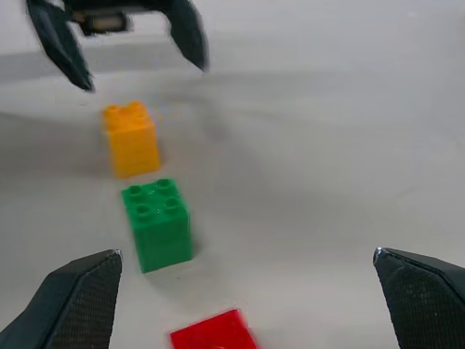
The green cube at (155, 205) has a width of 2.8 cm.
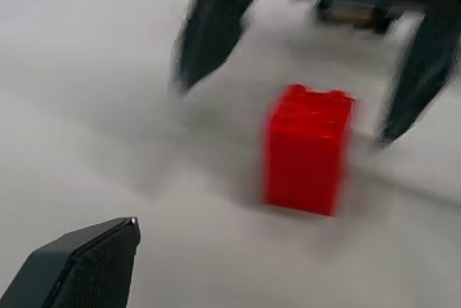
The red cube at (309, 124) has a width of 3.0 cm.
